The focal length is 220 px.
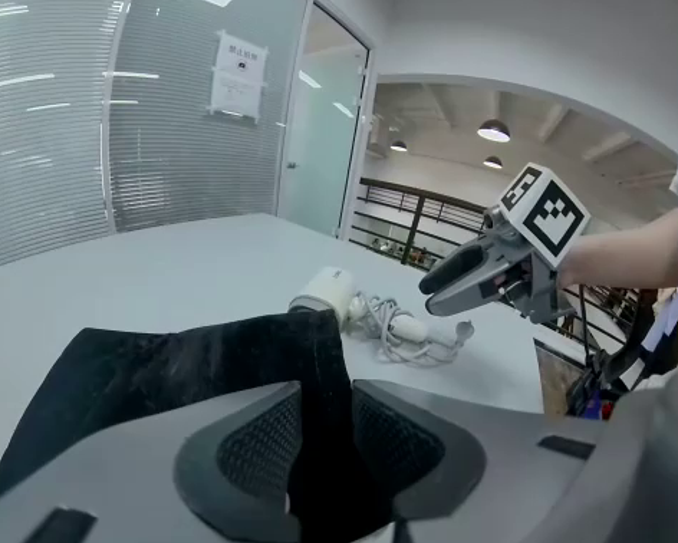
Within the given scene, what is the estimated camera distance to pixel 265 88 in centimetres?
99.7

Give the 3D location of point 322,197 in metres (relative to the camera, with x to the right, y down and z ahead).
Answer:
(-0.151, -0.692, 1.956)

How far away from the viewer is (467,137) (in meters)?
3.57

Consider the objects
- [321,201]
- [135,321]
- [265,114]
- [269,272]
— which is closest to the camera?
[135,321]

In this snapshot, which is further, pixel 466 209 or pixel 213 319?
pixel 466 209

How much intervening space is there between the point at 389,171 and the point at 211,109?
4.62 m

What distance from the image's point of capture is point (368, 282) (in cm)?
45.2

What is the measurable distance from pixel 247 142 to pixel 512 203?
1.31m

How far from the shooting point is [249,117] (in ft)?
3.33

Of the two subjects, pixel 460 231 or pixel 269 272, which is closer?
pixel 269 272

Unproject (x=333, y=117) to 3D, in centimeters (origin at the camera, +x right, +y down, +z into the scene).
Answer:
(-3.0, -132.9, 163.7)

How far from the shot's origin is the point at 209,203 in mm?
1051

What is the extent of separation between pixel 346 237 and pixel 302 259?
1.81 m

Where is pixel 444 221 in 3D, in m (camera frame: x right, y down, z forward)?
(1.077, -0.507, 2.076)

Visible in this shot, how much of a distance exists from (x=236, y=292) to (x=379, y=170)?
17.282 ft

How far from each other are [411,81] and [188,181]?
2338 millimetres

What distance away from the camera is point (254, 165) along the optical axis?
1186mm

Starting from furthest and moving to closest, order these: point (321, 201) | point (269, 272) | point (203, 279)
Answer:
point (321, 201) → point (269, 272) → point (203, 279)

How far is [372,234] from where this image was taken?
231.8cm

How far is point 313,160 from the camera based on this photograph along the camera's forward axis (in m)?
1.70

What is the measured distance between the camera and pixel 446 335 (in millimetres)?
331

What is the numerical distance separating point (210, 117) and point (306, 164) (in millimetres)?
896

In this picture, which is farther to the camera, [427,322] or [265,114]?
[265,114]
